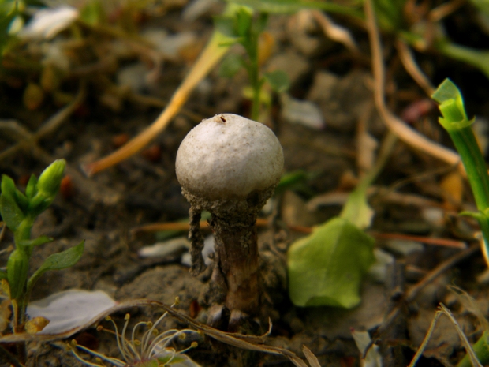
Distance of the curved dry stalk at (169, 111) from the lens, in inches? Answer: 3.7
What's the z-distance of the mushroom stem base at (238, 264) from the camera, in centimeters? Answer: 7.0
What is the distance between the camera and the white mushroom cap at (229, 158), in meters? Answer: 0.061
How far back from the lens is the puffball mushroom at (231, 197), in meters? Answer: 0.062
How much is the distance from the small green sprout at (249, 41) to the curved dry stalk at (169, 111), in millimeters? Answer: 17
